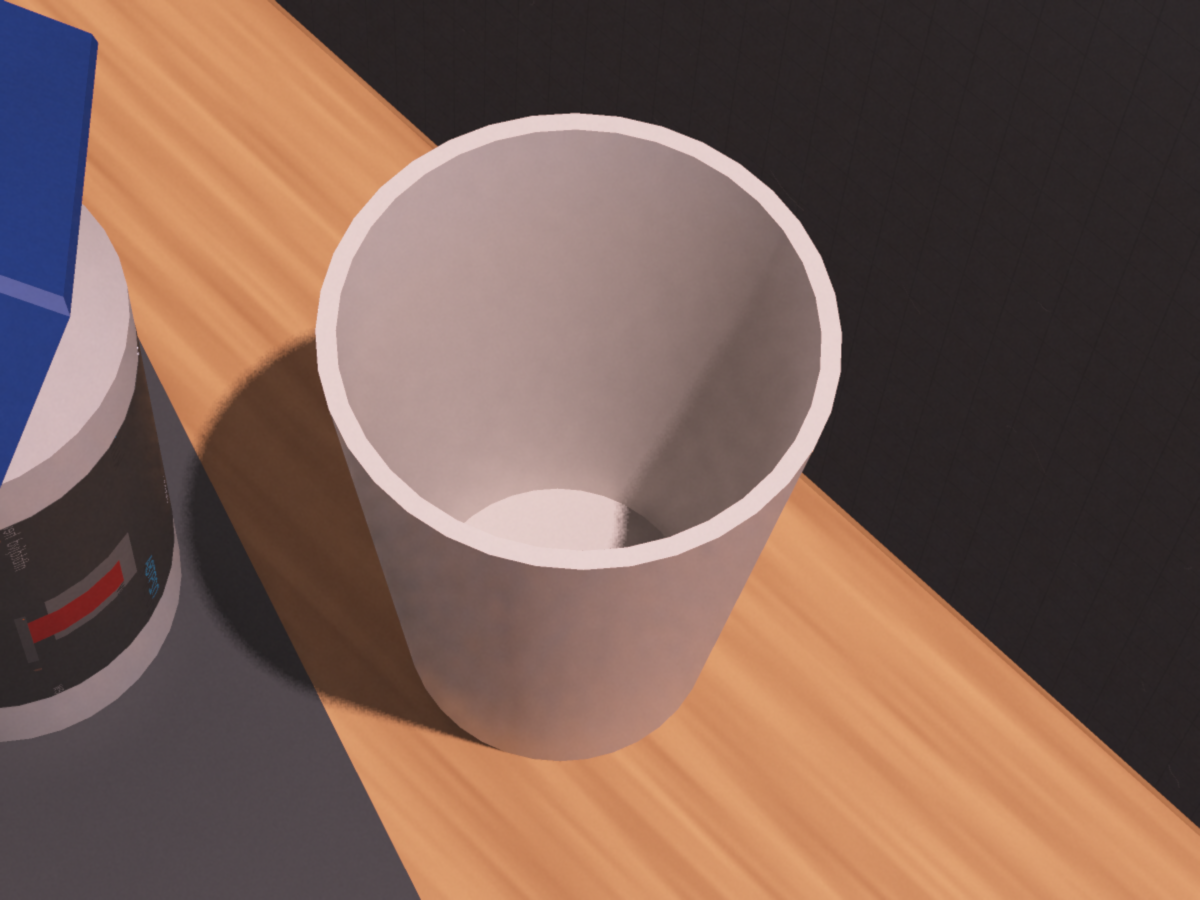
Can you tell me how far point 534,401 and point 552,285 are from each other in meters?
0.033

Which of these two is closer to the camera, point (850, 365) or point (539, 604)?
point (539, 604)

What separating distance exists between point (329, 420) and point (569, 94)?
375 millimetres

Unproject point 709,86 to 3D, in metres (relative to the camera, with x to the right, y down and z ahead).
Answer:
(0.031, -0.104, 0.823)

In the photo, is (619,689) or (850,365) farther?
(850,365)

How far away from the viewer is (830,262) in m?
0.836

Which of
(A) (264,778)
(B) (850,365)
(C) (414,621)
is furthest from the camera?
(B) (850,365)

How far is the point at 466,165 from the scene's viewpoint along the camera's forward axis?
17.49 inches

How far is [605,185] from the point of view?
1.493ft

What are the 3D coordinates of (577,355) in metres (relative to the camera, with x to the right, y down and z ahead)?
(-0.004, -0.016, 0.493)

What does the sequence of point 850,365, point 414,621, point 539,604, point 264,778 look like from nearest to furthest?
point 539,604, point 414,621, point 264,778, point 850,365

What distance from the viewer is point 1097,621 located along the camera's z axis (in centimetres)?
85.4

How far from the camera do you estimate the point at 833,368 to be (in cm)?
42.6

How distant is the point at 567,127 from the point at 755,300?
0.041 m

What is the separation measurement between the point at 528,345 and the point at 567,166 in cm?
4.7

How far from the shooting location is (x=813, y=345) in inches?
17.08

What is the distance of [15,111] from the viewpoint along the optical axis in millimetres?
223

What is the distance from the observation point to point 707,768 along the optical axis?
0.507 metres

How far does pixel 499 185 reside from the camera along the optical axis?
0.452m

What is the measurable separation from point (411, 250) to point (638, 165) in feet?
0.125

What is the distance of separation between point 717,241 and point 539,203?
2.9 centimetres

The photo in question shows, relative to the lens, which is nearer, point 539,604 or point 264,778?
point 539,604

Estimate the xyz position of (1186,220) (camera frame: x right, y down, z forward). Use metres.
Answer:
(0.141, -0.055, 0.688)
